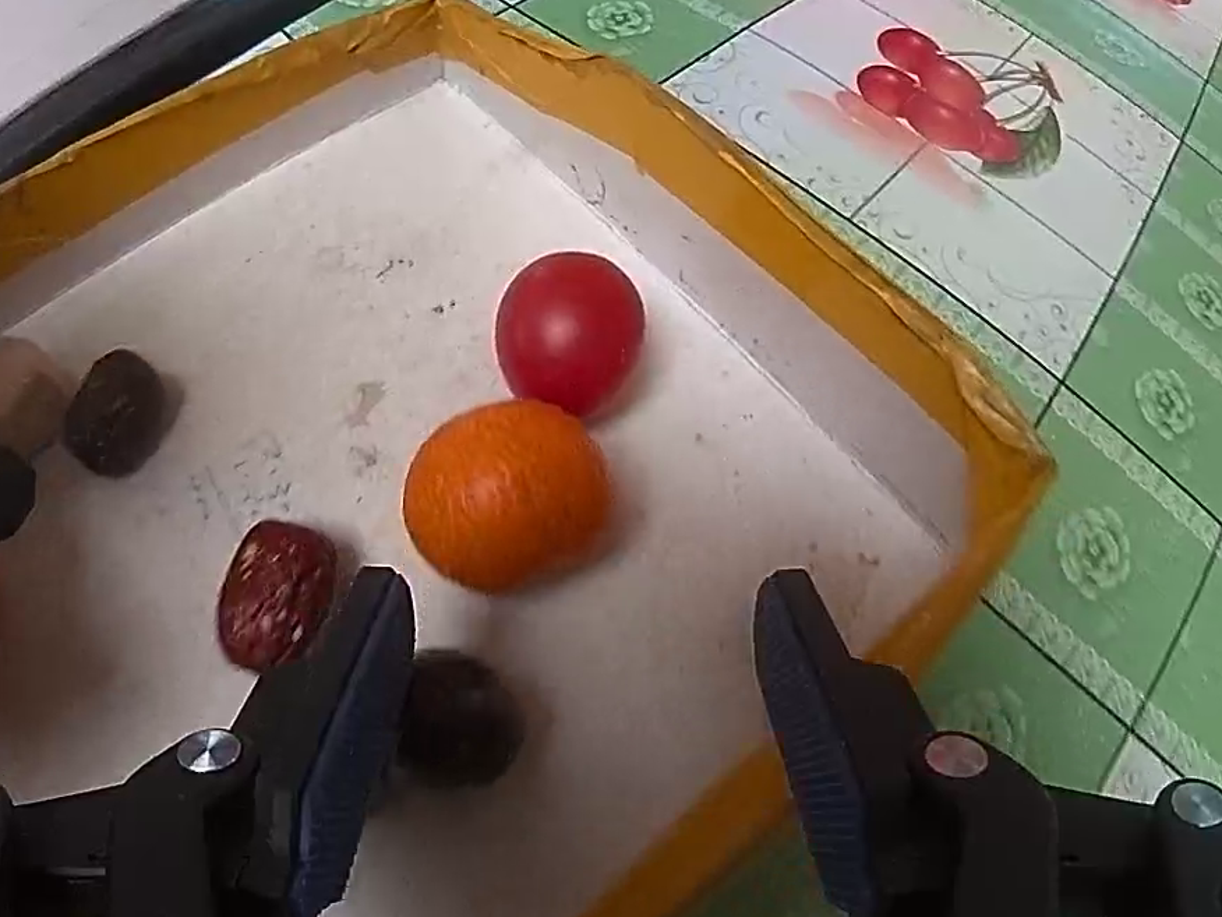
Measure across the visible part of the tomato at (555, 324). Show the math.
Real span ≈ 2.8 cm
Edges: (498, 305), (640, 354)
Span in pixels = √((640 - 498)² + (354 - 305)²) = 150 px
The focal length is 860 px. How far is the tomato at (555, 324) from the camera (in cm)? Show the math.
Distance = focal length · real span / span in pixels = 860 · 2.8 / 150 = 16.1 cm
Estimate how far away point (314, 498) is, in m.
0.164
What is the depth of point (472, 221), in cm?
20.2
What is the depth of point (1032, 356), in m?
0.189
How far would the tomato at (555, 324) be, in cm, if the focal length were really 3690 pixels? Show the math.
Distance = focal length · real span / span in pixels = 3690 · 2.8 / 150 = 68.9 cm
